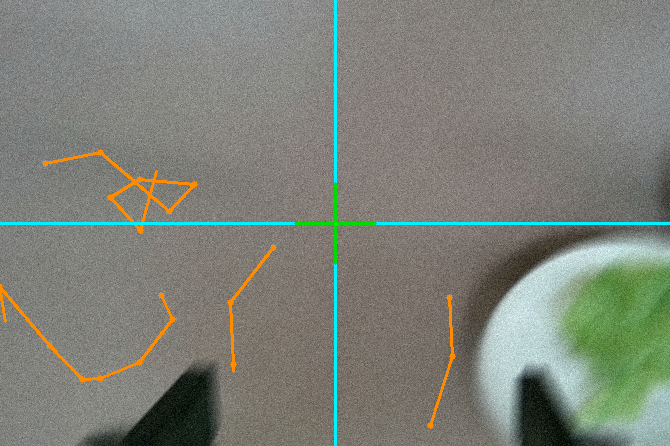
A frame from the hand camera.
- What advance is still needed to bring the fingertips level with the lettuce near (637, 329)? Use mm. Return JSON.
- {"value_mm": 266}
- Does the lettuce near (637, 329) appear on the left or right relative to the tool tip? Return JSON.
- {"value": "right"}
